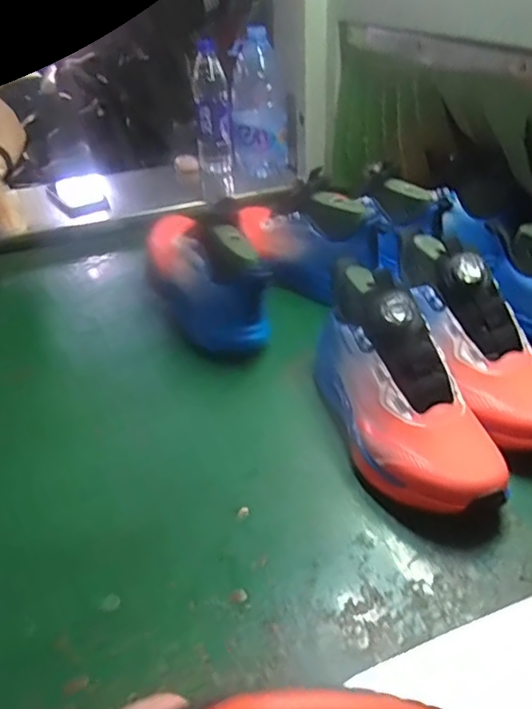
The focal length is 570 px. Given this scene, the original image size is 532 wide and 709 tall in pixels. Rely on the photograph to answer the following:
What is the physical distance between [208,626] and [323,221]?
50.4 centimetres

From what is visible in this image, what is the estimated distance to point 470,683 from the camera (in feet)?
1.126

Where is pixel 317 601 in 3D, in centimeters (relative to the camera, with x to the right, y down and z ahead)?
(3.8, 18.1, 41.8)

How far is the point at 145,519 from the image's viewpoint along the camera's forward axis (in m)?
0.486

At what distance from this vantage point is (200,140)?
1.146 meters

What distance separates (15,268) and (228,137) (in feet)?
1.606

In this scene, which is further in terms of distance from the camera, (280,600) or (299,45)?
(299,45)

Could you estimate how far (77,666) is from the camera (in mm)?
388

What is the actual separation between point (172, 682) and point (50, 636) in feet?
0.325

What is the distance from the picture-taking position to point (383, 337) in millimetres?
495

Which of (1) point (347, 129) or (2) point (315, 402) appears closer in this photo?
(2) point (315, 402)

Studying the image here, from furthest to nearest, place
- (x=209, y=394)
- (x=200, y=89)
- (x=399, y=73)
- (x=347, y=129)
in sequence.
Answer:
(x=200, y=89) > (x=347, y=129) > (x=399, y=73) > (x=209, y=394)

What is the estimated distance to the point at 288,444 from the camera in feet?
1.834

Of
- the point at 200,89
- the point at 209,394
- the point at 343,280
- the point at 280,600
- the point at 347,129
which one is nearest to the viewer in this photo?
the point at 280,600

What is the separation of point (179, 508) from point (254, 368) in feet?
0.760

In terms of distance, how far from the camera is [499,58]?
2.130 feet

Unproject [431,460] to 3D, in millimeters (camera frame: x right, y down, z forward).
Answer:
(132, 84, 453)

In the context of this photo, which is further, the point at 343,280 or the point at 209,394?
the point at 209,394

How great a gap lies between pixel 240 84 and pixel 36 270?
515 mm

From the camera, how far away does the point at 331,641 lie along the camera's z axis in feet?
1.292

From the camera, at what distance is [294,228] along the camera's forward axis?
76.1 cm

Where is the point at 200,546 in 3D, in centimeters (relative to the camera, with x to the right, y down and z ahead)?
(-5.3, 15.6, 46.3)

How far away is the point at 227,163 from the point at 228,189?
0.053m
